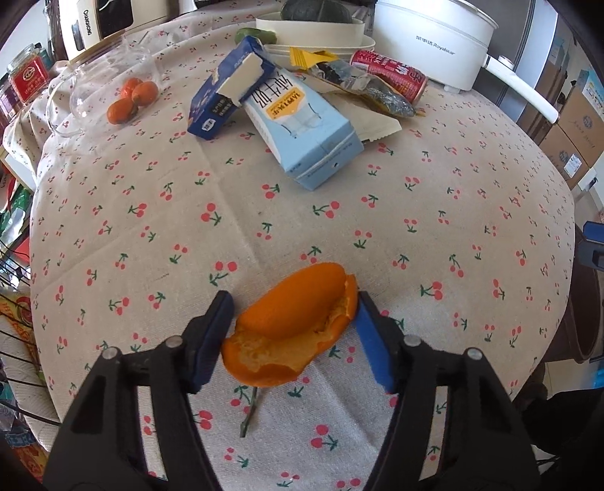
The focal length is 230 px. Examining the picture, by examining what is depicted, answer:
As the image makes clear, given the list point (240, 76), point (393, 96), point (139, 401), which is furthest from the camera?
point (393, 96)

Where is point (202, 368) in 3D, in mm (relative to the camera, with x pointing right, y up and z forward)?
(-32, -47, 70)

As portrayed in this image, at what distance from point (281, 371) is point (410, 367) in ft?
0.168

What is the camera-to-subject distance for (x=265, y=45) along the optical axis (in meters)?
0.210

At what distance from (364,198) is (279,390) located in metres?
0.131

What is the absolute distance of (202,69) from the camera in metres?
0.271

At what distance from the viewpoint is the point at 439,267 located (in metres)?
0.129

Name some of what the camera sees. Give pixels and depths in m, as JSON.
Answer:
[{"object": "light blue carton", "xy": [302, 125], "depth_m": 0.127}, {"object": "red can", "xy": [389, 76], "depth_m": 0.179}, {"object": "dark blue box", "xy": [227, 98], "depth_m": 0.153}, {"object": "cherry-print tablecloth", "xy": [415, 196], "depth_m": 0.156}, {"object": "orange peel", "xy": [291, 321], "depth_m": 0.097}, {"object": "yellow wrapper", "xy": [362, 91], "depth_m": 0.160}]

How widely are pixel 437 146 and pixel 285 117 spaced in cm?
15.1

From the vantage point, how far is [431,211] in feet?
0.492

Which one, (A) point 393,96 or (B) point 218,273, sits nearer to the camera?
(B) point 218,273

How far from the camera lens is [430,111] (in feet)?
0.703

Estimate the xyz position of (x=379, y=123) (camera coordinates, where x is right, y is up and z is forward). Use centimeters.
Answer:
(7.3, 9.5, 16.7)

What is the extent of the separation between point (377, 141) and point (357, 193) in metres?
0.070

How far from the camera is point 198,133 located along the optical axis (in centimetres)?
17.6

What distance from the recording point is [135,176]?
0.168 metres

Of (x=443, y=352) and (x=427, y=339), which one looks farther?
(x=427, y=339)

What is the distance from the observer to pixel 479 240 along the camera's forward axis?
136 millimetres
